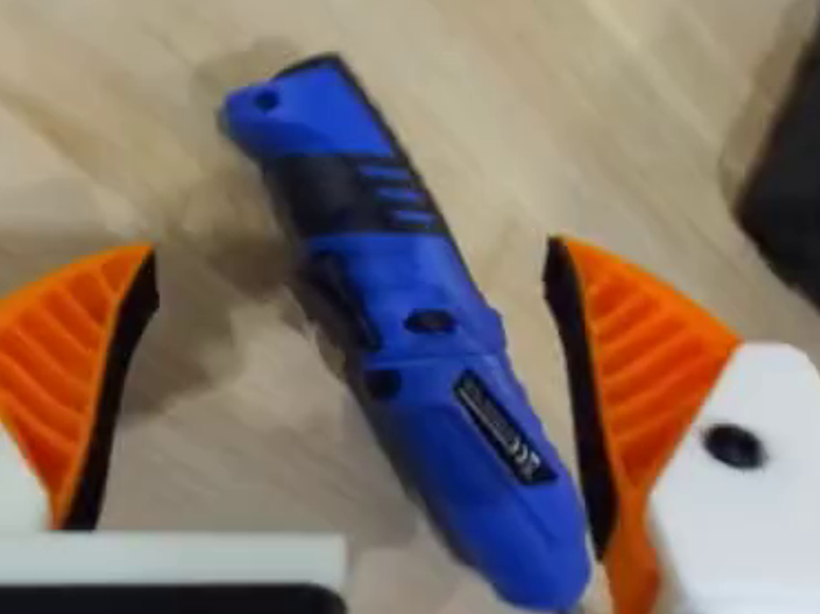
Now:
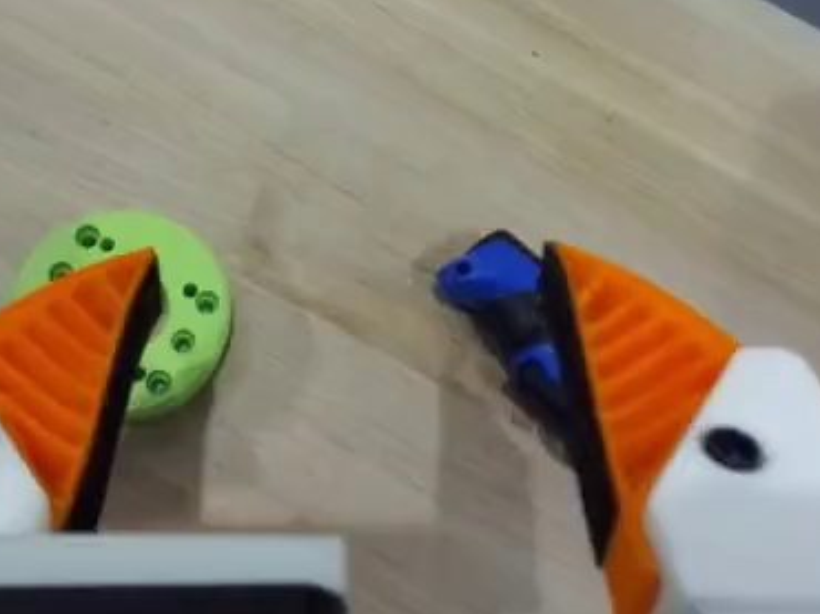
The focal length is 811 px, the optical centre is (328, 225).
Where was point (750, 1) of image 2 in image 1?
out of view
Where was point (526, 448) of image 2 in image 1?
[294, 356]
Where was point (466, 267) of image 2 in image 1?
[271, 100]
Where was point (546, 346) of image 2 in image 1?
[355, 236]
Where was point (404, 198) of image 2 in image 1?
out of view
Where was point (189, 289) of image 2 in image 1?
out of view
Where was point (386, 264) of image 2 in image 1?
[153, 65]
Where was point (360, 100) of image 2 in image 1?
out of view
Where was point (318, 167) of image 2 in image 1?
out of view
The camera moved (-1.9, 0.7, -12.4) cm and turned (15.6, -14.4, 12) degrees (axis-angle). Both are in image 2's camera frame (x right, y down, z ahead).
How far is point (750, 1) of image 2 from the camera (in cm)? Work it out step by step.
Same point in image 1: out of view, so can't triangulate
Depth ≈ 49.2 cm
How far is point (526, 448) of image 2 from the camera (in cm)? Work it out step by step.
Same point in image 1: (294, 356)
Lens distortion: small
Corrected for the turn = (294, 356) rotated by (-15.6, 14.4, -12) degrees = (563, 588)
Disparity in y = 588 - 448 = 140 px
Pixels from centre = 588 - 225 = 363 px
Depth = (focal length * move down - pixels from centre * move ahead) / disparity = (811 * 0.7 - 363 * (-12.4)) / 140 = (567.7 - (-4501.2)) / 140 = 5068.9 / 140 = 36.2 cm
